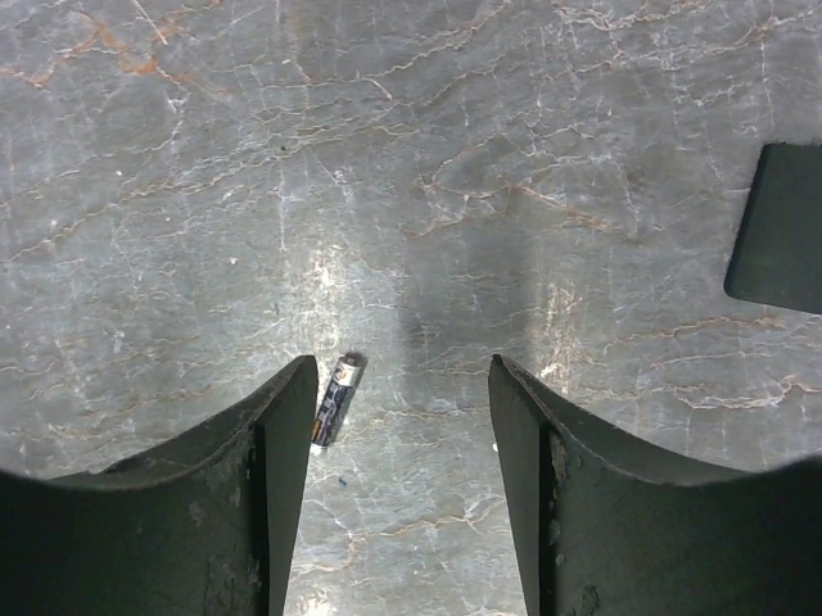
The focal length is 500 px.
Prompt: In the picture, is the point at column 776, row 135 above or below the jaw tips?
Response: Above

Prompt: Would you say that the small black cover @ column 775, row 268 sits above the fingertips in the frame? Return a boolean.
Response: True

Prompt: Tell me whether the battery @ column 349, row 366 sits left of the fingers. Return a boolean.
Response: True

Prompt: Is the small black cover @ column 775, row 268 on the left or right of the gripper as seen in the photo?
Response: right

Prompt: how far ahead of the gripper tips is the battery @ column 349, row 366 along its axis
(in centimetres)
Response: 3.4

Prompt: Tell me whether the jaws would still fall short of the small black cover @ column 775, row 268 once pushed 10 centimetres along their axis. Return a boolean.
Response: False

